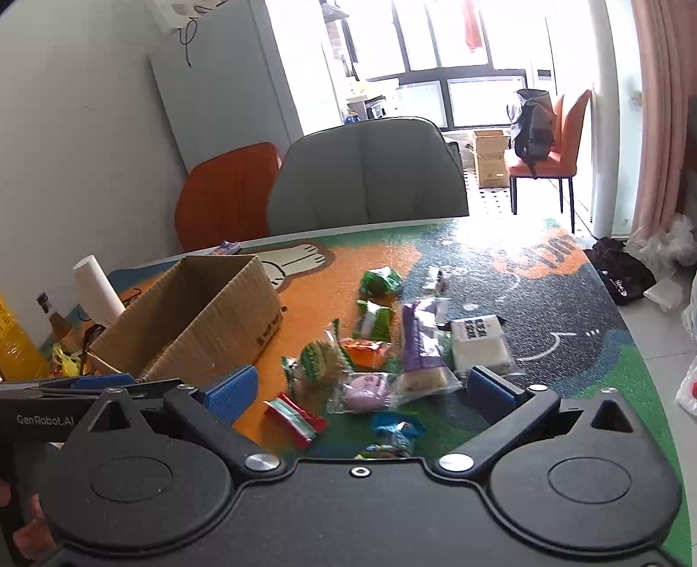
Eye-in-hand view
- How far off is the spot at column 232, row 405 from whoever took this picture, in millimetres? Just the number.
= 104
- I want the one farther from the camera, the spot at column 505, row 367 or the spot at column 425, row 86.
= spot at column 425, row 86
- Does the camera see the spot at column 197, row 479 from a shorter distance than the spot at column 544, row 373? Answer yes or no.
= yes
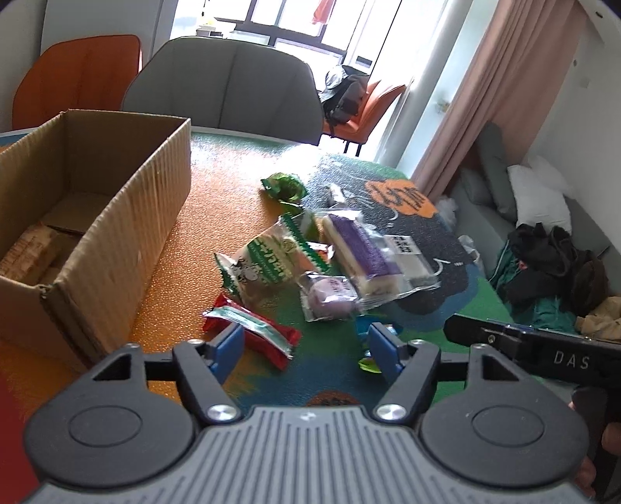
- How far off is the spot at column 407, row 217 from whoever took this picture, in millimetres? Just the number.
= 427
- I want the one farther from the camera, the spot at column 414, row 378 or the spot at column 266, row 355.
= spot at column 266, row 355
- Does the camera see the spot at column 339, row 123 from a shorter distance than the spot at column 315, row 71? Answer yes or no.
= yes
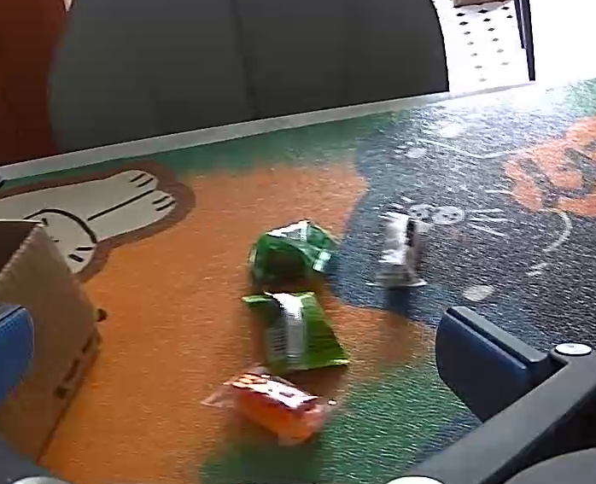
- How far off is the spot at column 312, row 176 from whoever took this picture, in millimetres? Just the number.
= 488
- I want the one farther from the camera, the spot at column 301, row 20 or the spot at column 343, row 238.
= spot at column 301, row 20
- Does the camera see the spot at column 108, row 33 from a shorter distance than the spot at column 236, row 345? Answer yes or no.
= no
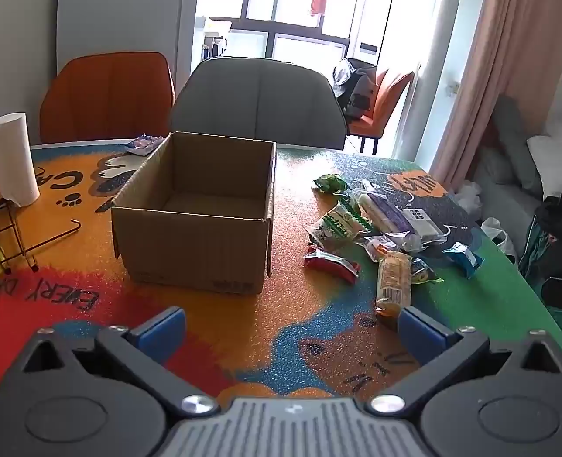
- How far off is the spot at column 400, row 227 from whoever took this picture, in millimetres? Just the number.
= 436
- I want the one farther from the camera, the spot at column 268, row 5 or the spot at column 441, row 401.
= spot at column 268, row 5
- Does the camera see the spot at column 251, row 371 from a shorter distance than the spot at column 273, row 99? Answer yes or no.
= yes
